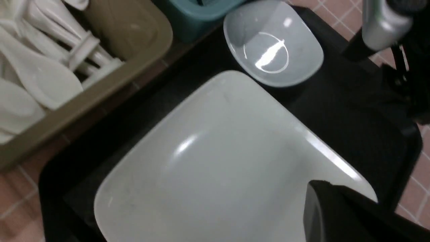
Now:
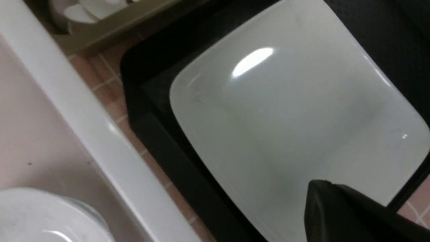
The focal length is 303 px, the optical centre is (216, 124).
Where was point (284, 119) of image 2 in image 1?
[227, 203]
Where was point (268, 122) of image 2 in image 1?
[211, 209]
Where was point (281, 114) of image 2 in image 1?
[223, 198]
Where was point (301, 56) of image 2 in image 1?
[235, 133]
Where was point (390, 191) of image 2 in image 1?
out of view
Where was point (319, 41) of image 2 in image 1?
[252, 115]
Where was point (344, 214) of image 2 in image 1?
on the gripper
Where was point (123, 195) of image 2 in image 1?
out of view
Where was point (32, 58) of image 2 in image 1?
out of view
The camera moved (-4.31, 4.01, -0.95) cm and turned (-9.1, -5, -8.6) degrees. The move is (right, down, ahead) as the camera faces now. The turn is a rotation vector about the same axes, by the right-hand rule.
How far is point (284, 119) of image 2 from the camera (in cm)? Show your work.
Match in image 1: (227, 203)
Lens distortion: small
Without the rotation = (227, 203) rotated by (9.1, 5, 8.6) degrees = (245, 156)
Disparity in x = 245 - 284 = -39 px
Pixels from centre = 245 - 216 = 29 px
Depth = (focal length × move right - pixels from centre × move ahead) / disparity = (303 × (-4.31) - 29 × (-0.95)) / (-39) = (-1305.93 - (-27.55)) / (-39) = -1278.38 / (-39) = 32.8 cm
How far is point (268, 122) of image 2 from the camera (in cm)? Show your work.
Match in image 1: (211, 209)
Lens distortion: small
Without the rotation = (211, 209) rotated by (9.1, 5, 8.6) degrees = (228, 159)
Disparity in x = 228 - 268 = -40 px
Pixels from centre = 228 - 216 = 12 px
Depth = (focal length × move right - pixels from centre × move ahead) / disparity = (303 × (-4.31) - 12 × (-0.95)) / (-40) = (-1305.93 - (-11.4)) / (-40) = -1294.53 / (-40) = 32.4 cm
